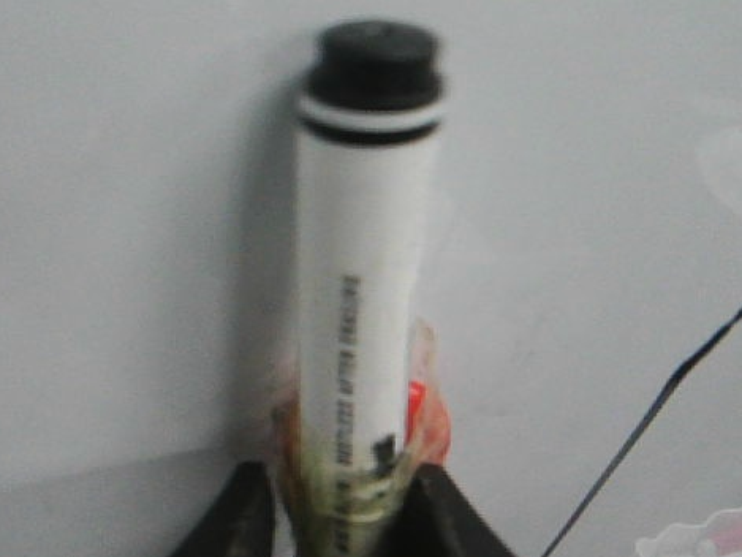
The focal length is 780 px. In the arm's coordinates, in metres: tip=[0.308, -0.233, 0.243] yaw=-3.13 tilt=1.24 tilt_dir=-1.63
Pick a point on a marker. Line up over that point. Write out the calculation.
Marker: pixel (369, 105)
Spot straight below the gripper: (338, 517)
Offset right in the image ≈ -0.012 m, ignoring height (the point only appears right of the landing spot because of the viewpoint)
Offset up in the image ≈ 0.005 m
Image right, in the arm's axes = (cos(yaw), sin(yaw)) = (cos(-3.13), sin(-3.13)) = (-1.000, -0.012)
Image up, in the arm's axes = (-sin(yaw), cos(yaw)) = (0.012, -1.000)
Move = offset right × image right + offset up × image up = -0.012 × (-1.000, -0.012) + 0.005 × (0.012, -1.000) = (0.012, -0.005) m
Goal = tip + move = (0.308, -0.233) + (0.012, -0.005) = (0.320, -0.238) m
Length of the move = √(0.012² + (-0.005)²) = 0.013 m
Lined up to begin with (within 0.02 m)? 0.013 < 0.02, so yes
